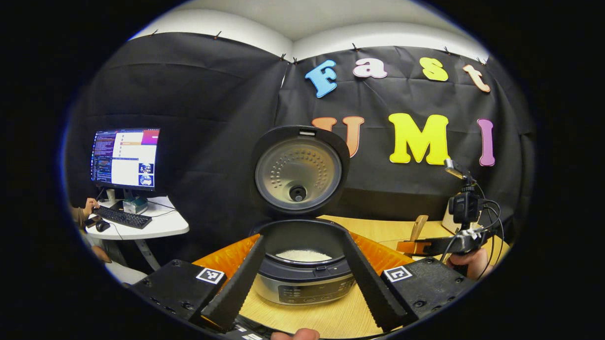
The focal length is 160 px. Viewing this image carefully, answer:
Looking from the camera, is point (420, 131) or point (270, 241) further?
point (420, 131)

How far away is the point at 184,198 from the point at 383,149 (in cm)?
111.9

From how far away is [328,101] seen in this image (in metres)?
0.884

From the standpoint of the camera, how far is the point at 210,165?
31.23 inches

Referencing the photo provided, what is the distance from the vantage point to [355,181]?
76.8cm

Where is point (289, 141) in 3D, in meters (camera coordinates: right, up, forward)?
(-0.024, 0.062, 0.291)

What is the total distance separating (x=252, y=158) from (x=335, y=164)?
0.572 ft

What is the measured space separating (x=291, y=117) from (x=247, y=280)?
3.473ft

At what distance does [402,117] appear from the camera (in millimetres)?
633

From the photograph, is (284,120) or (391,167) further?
(284,120)

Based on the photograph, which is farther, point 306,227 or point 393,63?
point 393,63

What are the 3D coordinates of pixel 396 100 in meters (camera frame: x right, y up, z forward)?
(0.499, 0.424, 0.647)

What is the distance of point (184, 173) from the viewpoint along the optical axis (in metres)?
0.696

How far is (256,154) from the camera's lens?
0.935 ft

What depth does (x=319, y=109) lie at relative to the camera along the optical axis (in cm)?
91.4

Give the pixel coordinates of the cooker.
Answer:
[303,267]

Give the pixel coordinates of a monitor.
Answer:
(125,159)

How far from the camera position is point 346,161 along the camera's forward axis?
325 millimetres

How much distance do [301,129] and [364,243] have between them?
0.233m

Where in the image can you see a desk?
[154, 228]
